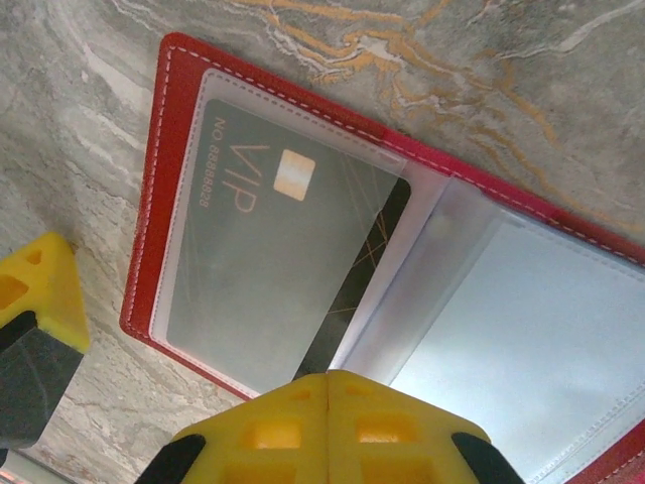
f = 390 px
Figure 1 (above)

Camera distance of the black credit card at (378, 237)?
approximately 104 mm
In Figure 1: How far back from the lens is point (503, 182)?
approximately 90 mm
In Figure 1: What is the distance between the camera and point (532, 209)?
approximately 90 mm
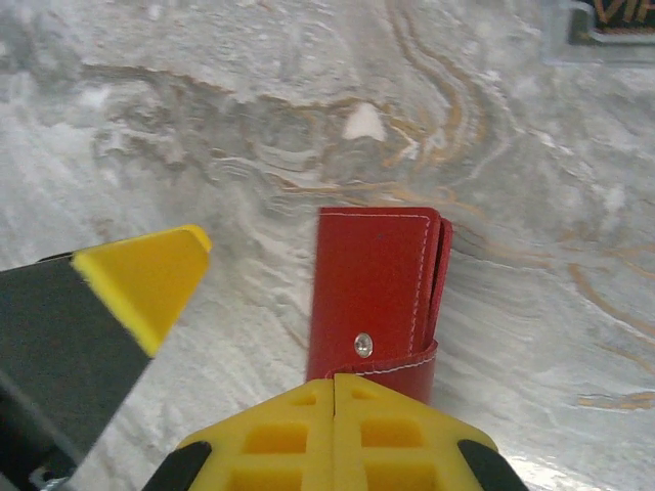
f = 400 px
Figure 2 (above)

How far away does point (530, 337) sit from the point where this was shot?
approximately 154 mm
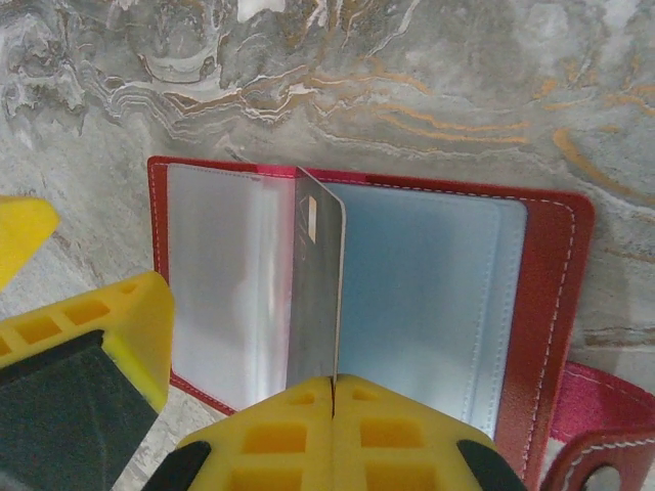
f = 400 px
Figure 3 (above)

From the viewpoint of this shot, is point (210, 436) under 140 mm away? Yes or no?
yes
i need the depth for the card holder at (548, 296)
approximately 97 mm
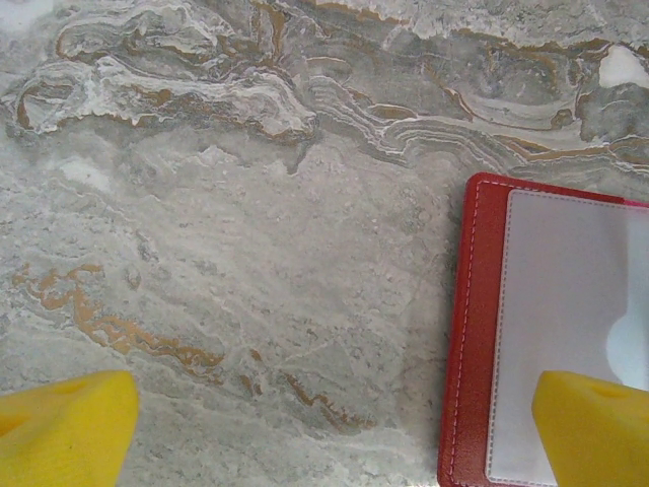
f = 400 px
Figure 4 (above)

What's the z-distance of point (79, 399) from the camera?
approximately 75 mm
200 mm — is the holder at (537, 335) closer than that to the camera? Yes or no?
yes
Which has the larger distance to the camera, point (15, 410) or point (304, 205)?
point (304, 205)
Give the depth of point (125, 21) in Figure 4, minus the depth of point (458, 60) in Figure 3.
36 mm
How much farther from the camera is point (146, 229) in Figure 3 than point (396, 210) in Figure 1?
90 mm
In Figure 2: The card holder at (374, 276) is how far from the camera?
approximately 150 mm
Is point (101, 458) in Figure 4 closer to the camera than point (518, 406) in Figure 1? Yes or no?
yes
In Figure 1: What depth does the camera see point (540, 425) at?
approximately 111 mm
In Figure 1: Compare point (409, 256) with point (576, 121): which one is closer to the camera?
point (576, 121)
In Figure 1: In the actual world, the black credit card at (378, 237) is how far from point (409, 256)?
approximately 10 mm
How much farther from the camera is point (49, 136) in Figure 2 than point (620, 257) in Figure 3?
242 mm
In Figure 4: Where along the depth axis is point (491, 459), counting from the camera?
approximately 126 mm
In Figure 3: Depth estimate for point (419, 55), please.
approximately 108 mm
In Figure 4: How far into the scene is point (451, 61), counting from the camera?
approximately 147 mm
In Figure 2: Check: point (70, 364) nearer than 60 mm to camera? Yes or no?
no
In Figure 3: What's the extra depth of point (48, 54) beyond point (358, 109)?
approximately 96 mm
